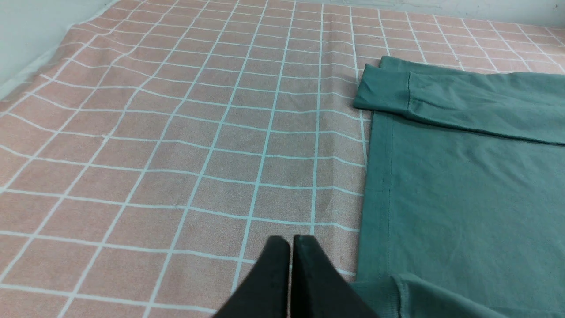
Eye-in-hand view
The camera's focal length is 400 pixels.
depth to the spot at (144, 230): 29 centimeters
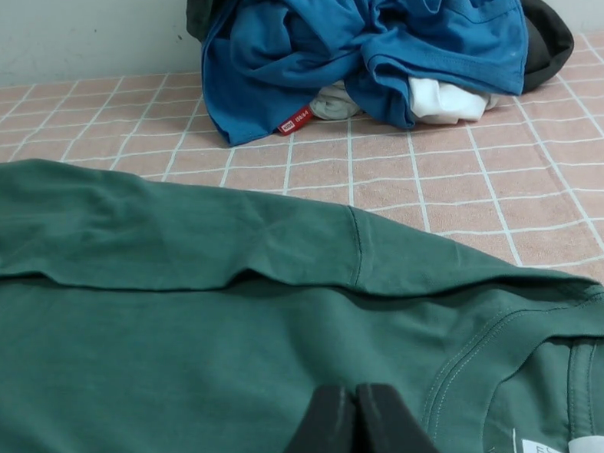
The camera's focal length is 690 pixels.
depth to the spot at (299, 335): 36 centimeters
